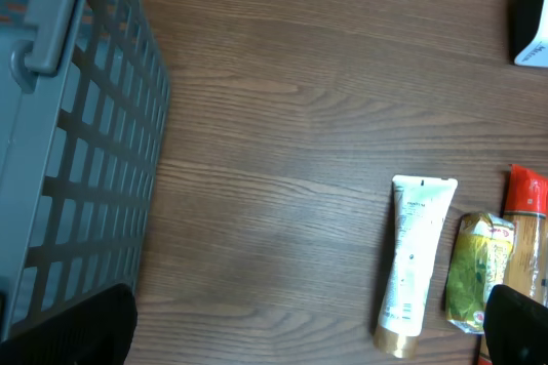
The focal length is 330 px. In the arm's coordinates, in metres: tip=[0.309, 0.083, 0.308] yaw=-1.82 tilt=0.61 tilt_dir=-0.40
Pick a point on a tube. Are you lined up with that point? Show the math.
Tube: pixel (423, 194)
Where the gripper would land if lowered vertically: (276, 250)
Error right in the image ≈ 0.171 m
Error up in the image ≈ 0.068 m
Image right, in the arm's axes = (cos(yaw), sin(yaw)) = (cos(-1.82), sin(-1.82)) = (-0.247, -0.969)
Image up, in the arm's axes = (-sin(yaw), cos(yaw)) = (0.969, -0.247)
Move = error right * image right + error up * image up = 0.171 * (-0.247, -0.969) + 0.068 * (0.969, -0.247) = (0.024, -0.182) m
Goal = tip + move = (0.309, 0.083) + (0.024, -0.182) = (0.333, -0.099) m
Distance to move = sqrt(0.024^2 + (-0.182)^2) = 0.184 m
Lined up (within 0.02 m)? 0.184 >= 0.02, so no
